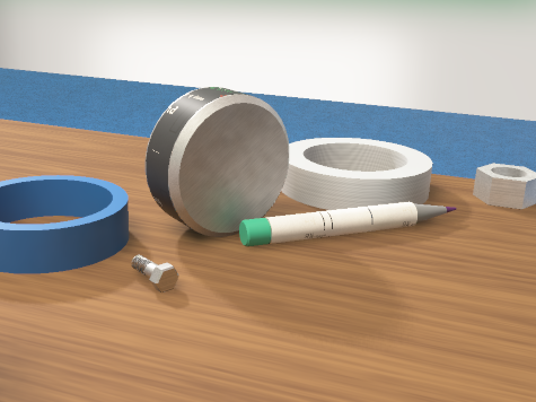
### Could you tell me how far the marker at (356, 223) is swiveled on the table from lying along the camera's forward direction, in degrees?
67 deg.

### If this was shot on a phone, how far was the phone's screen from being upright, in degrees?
19 deg.

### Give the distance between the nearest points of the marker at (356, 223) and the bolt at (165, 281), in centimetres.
5.8 cm.

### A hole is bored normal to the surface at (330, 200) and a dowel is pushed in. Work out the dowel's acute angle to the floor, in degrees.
0 deg.

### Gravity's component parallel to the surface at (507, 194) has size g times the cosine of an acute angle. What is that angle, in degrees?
0 deg.

